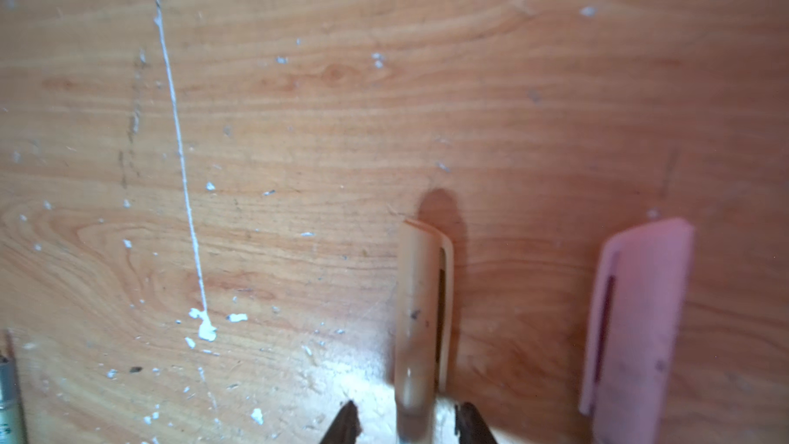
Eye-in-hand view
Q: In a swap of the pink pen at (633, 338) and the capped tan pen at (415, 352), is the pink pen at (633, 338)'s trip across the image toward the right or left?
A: left
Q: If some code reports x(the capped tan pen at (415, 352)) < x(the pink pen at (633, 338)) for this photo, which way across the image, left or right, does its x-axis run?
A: right
